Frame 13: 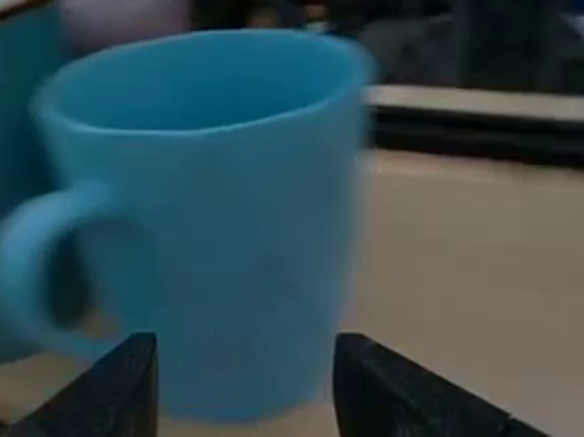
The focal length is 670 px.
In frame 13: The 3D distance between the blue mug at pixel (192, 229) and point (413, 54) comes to 326 centimeters.
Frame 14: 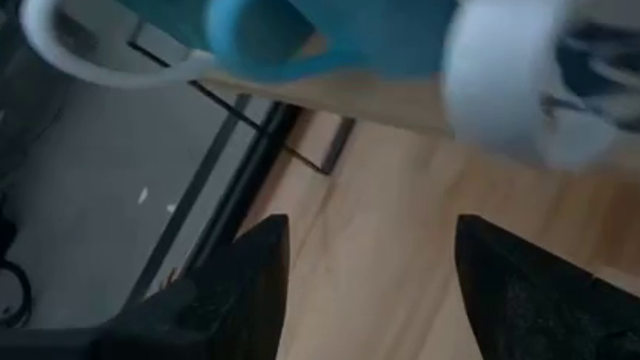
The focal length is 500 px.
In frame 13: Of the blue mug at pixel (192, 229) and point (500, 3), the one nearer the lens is the blue mug at pixel (192, 229).
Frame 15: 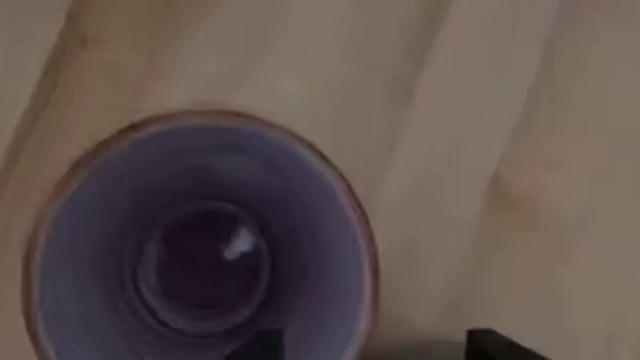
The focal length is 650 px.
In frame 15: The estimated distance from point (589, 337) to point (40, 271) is 24 centimeters.
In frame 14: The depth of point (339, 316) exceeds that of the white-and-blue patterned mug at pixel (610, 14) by 25 centimeters.
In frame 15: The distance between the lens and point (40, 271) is 14 centimeters.
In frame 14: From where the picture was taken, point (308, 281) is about 36 centimeters away.
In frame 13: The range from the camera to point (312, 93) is 20 centimeters.
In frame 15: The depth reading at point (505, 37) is 29 centimeters.
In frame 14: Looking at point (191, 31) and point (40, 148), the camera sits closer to point (191, 31).
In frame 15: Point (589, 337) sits 29 centimeters from the camera.
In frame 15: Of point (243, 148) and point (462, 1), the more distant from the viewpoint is point (462, 1).
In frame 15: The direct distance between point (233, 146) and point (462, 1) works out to 16 centimeters.
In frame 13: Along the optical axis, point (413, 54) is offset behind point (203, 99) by 305 centimeters.
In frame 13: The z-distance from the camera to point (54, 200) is 15 centimeters.
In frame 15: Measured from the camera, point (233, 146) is 16 centimeters away.
